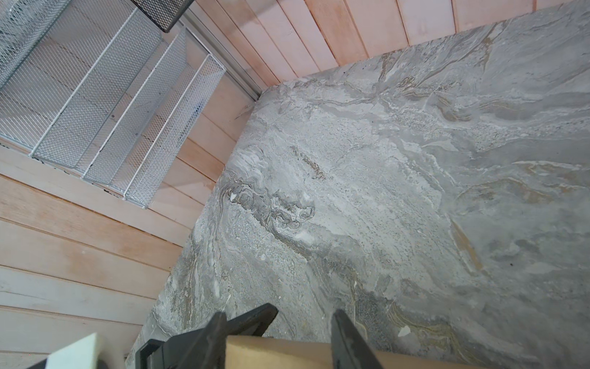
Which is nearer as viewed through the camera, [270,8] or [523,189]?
[523,189]

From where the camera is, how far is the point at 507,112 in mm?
273

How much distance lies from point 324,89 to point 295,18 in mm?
132

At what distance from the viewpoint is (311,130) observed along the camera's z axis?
0.458 meters

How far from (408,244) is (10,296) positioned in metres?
0.689

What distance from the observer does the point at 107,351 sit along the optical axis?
0.116m

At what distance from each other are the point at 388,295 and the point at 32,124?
615mm

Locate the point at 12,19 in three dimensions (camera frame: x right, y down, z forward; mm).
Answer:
(-444, -243, 347)

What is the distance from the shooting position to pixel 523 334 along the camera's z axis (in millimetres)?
195

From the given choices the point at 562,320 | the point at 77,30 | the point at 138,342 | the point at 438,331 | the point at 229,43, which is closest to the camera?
the point at 562,320

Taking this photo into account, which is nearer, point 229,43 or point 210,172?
point 229,43

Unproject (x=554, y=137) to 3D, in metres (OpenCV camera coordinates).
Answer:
(0.234, -0.040, 0.240)

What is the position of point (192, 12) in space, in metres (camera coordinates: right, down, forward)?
(-0.239, -0.373, 0.547)

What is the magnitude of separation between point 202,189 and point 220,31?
372 millimetres

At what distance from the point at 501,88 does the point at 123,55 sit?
0.630m

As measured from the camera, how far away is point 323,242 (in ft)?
1.096

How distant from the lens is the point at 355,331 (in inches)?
3.17

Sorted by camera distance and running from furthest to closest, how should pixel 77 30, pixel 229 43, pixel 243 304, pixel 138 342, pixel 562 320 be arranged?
pixel 229 43 > pixel 138 342 > pixel 77 30 > pixel 243 304 > pixel 562 320

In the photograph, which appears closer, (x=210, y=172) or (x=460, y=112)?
(x=460, y=112)

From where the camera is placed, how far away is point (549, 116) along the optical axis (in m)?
0.250

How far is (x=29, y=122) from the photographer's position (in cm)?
39.3

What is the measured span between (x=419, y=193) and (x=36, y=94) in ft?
2.069

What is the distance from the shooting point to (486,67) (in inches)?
12.17
